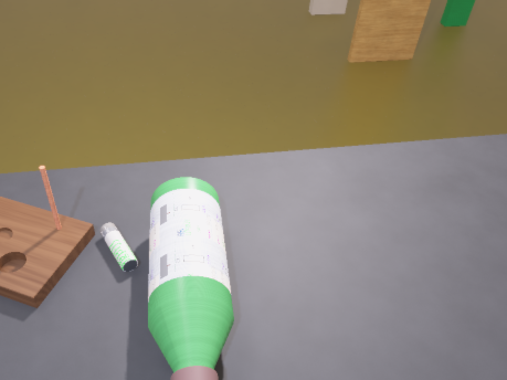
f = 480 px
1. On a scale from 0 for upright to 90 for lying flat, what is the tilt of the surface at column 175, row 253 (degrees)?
71
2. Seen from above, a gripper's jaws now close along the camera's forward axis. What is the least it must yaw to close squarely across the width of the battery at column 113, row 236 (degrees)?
55
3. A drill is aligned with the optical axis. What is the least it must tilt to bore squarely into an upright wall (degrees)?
40
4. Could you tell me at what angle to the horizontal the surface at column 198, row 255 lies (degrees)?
13
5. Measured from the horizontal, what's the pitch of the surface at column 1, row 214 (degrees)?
0
